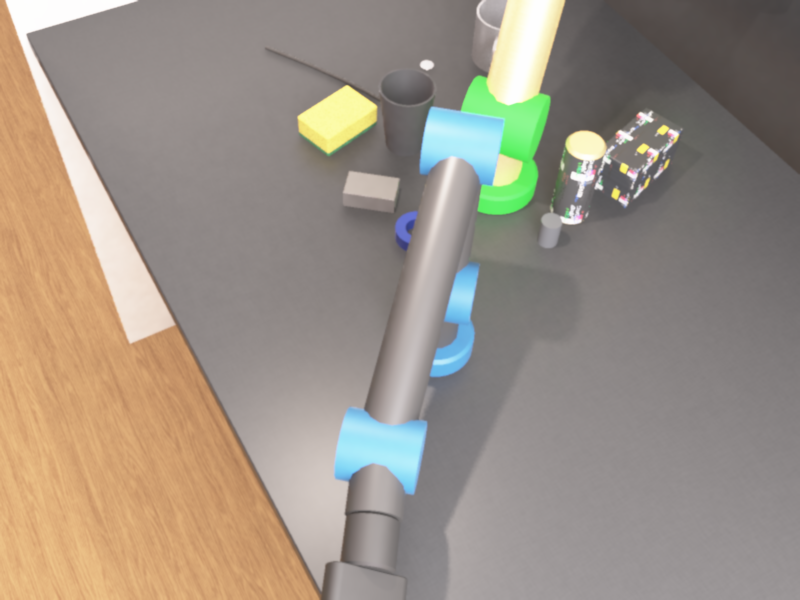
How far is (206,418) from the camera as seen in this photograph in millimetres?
2126

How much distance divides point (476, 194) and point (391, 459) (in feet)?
0.99

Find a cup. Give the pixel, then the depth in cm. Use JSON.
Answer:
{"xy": [406, 118], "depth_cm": 130.5}

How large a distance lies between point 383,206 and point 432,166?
0.998 ft

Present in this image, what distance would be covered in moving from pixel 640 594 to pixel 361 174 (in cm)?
66.7

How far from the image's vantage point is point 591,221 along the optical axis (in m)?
1.31

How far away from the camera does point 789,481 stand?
1.08 m

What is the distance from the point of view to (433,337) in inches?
37.67

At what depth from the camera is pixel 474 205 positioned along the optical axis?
1.03 meters

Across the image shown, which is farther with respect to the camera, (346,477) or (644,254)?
(644,254)

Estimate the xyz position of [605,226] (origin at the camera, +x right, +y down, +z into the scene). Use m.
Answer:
(0.290, -0.104, 1.308)

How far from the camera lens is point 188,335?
3.852 feet

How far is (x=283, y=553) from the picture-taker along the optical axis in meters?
1.94

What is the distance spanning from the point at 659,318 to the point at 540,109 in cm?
31.4

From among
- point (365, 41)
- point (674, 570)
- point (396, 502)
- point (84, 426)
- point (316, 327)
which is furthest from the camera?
point (84, 426)

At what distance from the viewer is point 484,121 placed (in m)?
0.99

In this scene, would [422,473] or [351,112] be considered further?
[351,112]

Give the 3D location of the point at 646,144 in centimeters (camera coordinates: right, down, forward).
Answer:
(34.7, -21.9, 130.5)
